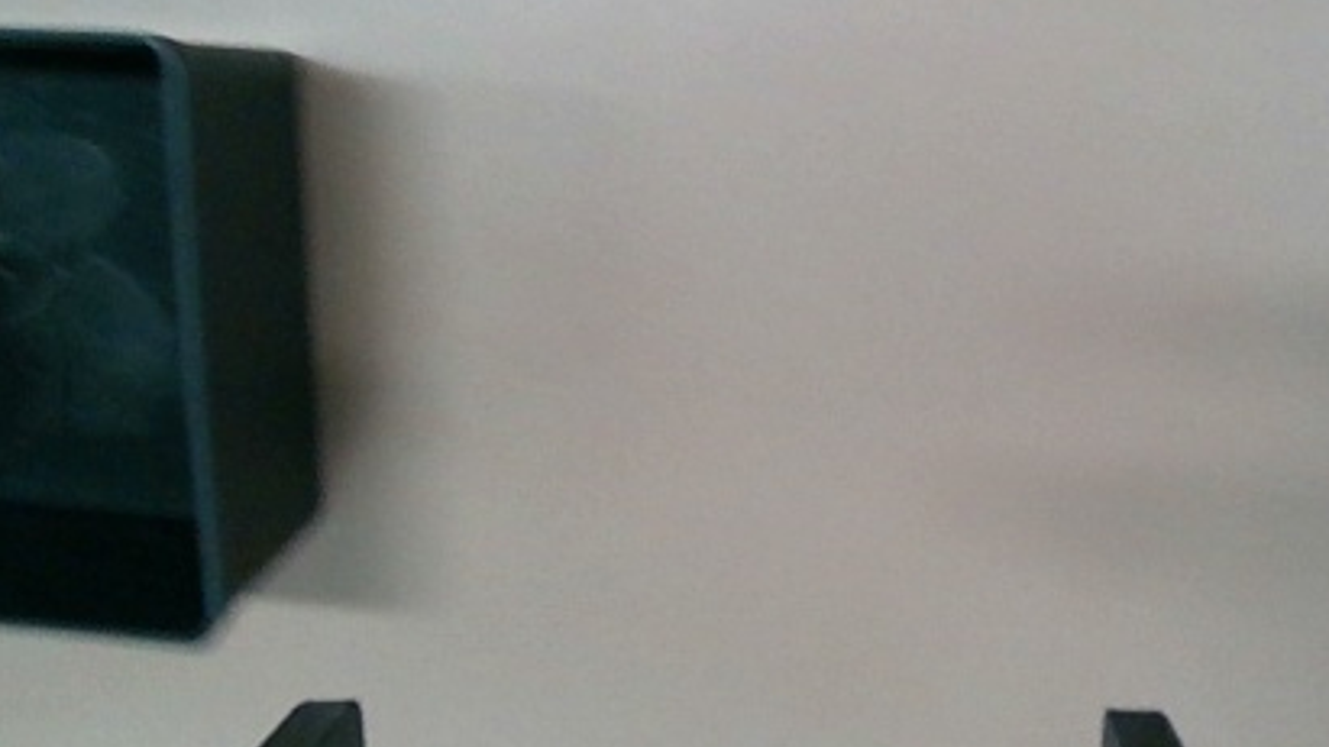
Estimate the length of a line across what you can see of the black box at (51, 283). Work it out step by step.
Real size ≈ 25.4 cm
Edges: (51, 33), (51, 622)
Apparent size = 622 - 33 = 589 px
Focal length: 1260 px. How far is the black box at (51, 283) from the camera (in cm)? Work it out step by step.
Depth = focal length · real size / apparent size = 1260 · 25.4 / 589 = 54.3 cm
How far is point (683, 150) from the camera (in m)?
0.530
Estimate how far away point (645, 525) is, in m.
0.569
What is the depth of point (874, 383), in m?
0.543
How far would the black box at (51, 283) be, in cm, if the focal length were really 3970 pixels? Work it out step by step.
Depth = focal length · real size / apparent size = 3970 · 25.4 / 589 = 171.2 cm
